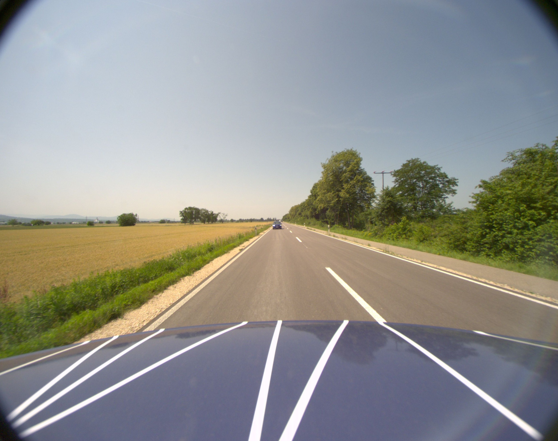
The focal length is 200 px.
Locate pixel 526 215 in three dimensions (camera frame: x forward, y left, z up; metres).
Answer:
(7.85, -9.87, 0.30)

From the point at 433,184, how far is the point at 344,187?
1841 cm

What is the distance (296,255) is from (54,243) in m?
28.9

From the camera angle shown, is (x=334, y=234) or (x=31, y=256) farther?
(x=334, y=234)

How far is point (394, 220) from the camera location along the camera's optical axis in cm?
2536

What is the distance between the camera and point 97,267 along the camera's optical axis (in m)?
10.3

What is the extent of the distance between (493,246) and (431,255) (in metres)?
2.42

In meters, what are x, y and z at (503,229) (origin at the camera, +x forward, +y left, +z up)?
(8.09, -9.24, -0.30)

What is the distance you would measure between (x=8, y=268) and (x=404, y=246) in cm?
2338

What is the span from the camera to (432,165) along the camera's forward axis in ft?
137

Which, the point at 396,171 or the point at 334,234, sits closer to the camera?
the point at 334,234

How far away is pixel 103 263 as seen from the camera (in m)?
11.5

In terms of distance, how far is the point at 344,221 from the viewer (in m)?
53.2

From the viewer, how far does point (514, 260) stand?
26.0 ft

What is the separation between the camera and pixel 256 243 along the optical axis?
14.7 metres

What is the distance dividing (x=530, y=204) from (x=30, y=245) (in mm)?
38609

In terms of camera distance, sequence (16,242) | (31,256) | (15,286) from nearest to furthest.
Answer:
(15,286) < (31,256) < (16,242)

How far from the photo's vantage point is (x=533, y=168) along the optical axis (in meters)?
10.3

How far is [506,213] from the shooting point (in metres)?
8.47

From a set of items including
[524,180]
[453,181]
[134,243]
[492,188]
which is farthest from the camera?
[453,181]

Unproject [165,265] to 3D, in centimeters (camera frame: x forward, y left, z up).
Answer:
(735, 429, -161)

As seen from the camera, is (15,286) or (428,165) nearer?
(15,286)

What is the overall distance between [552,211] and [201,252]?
15.1 metres
